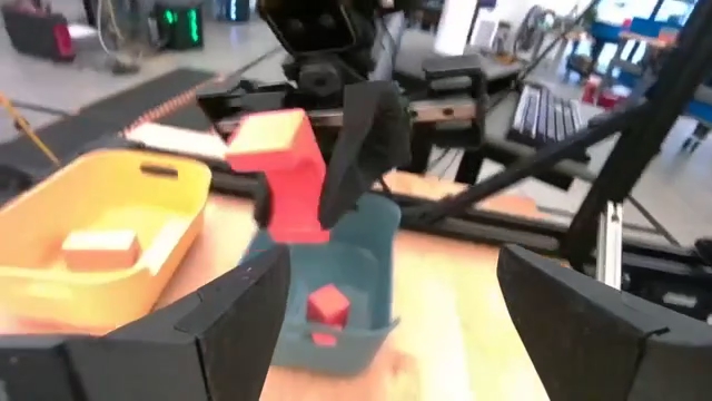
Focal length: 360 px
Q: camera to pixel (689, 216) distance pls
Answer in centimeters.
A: Depth: 254.2 cm.
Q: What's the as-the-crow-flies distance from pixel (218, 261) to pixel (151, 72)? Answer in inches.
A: My estimate is 144.9 in.
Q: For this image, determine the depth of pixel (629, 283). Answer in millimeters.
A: The camera is 523 mm from pixel (629, 283).
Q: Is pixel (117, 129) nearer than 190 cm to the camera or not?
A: no
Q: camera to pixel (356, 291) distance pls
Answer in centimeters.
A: Close to 40.8 cm.
